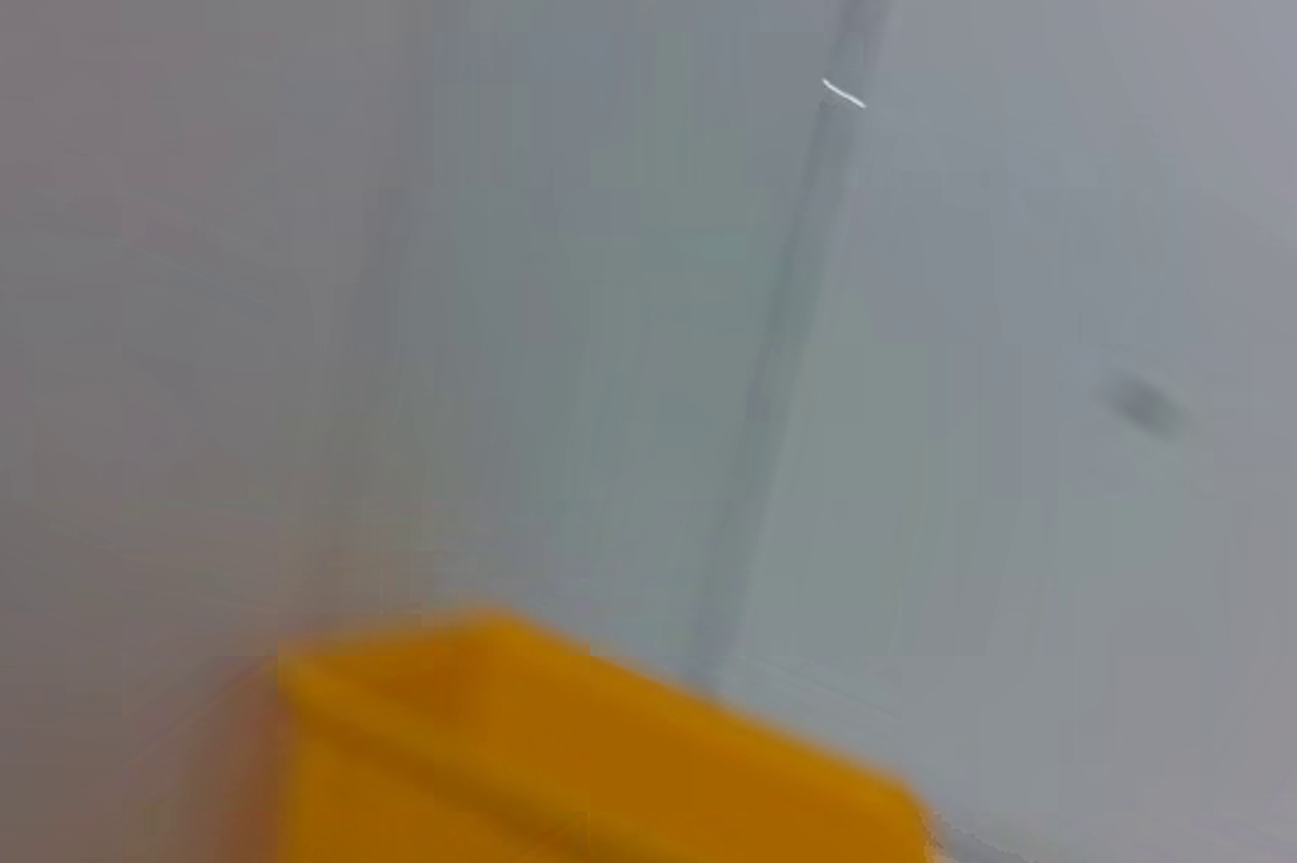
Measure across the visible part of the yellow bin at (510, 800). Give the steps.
Real size: about 22.0 cm
Edges: (284, 830), (925, 830)
Size in the image = 925 - 284 = 641 px
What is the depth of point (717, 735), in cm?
55.2
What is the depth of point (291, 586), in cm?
50.3
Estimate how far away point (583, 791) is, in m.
0.57
